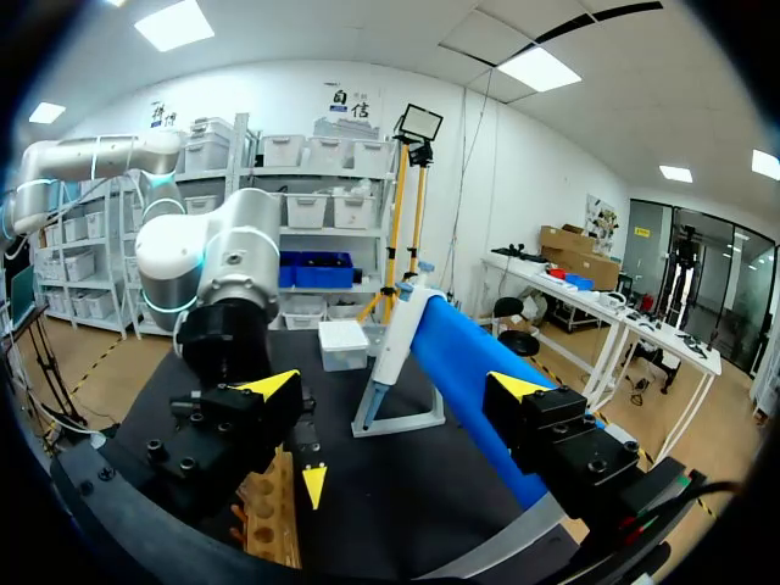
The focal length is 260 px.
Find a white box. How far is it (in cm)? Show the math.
Location: (343, 338)
Endpoints: (320, 347), (369, 344)
Span in pixels = √((369 − 320)² + (347 − 344)²) = 49 px
Real span ≈ 10.7 cm
Distance = focal length × real span ÷ span in pixels = 260 × 10.7 ÷ 49 = 56.8 cm
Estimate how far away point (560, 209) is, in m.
2.947
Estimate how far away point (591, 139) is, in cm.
240.2
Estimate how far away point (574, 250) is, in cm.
272.1
